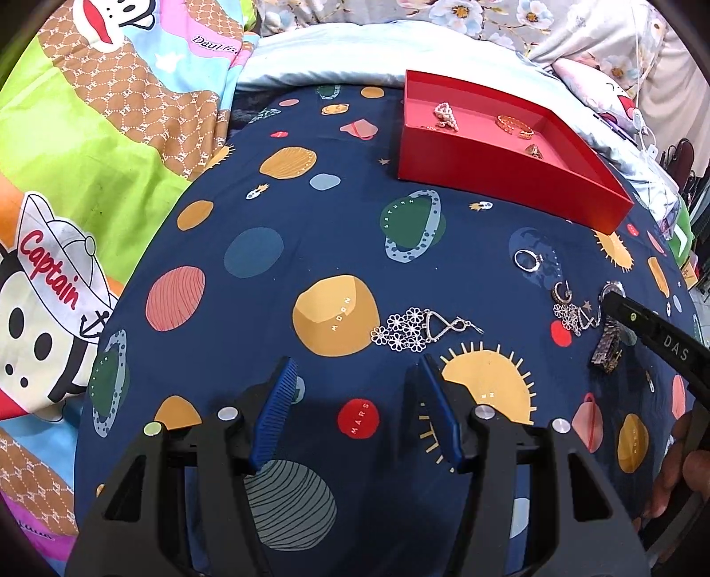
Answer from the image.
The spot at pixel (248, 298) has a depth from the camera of 15 cm.
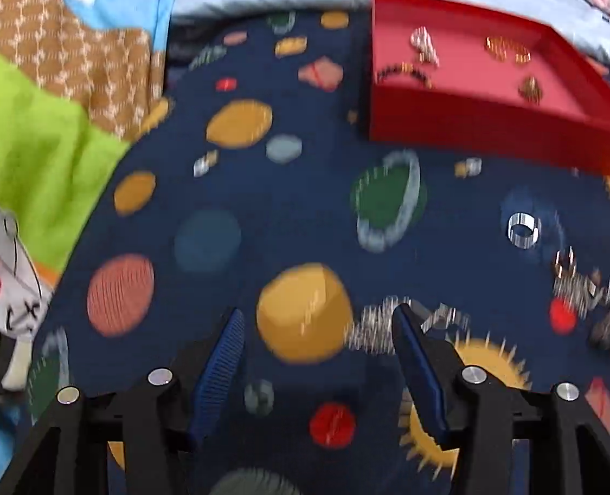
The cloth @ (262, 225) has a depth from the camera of 19 cm.
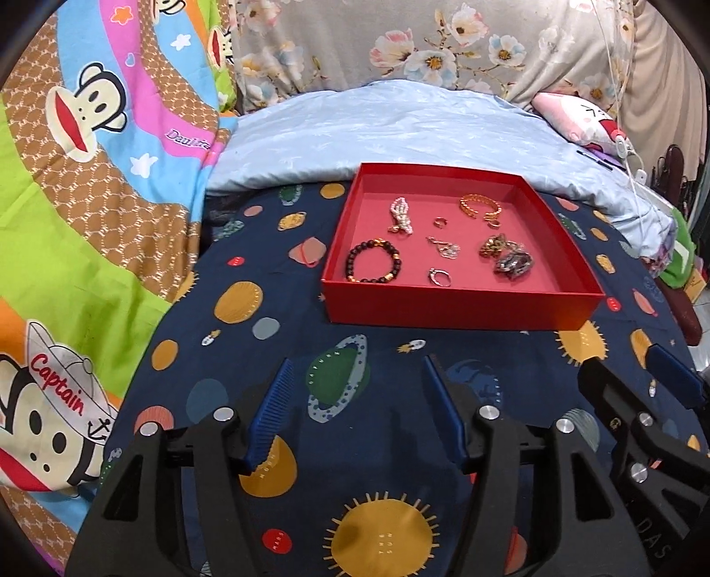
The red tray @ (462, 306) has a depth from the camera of 19 cm.
